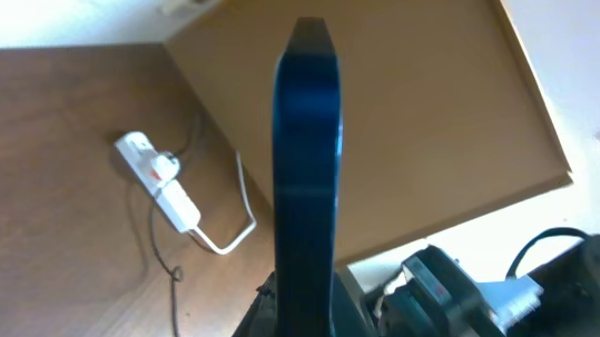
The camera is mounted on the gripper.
Prompt: Give the depth of pixel (485, 13) relative to the camera.
A) 82.5 centimeters
B) 166.3 centimeters
C) 675.5 centimeters
D) 335.1 centimeters
Response: A) 82.5 centimeters

Prompt: How far is pixel (140, 82) from pixel (572, 85)?
A) 65.3 centimeters
B) 135.8 centimeters
C) 282.2 centimeters
D) 586.4 centimeters
Response: C) 282.2 centimeters

Prompt: What's the depth of pixel (423, 202) in this frame?
A) 233.0 centimeters
B) 98.9 centimeters
C) 151.8 centimeters
Response: B) 98.9 centimeters

Prompt: checking depth order, pixel (572, 85) or pixel (188, 1) nearer the camera?
A) pixel (572, 85)
B) pixel (188, 1)
Response: B) pixel (188, 1)

Prompt: ok so pixel (23, 208) and pixel (140, 82), which one is further away from the camera in this shot
A) pixel (140, 82)
B) pixel (23, 208)
Response: A) pixel (140, 82)

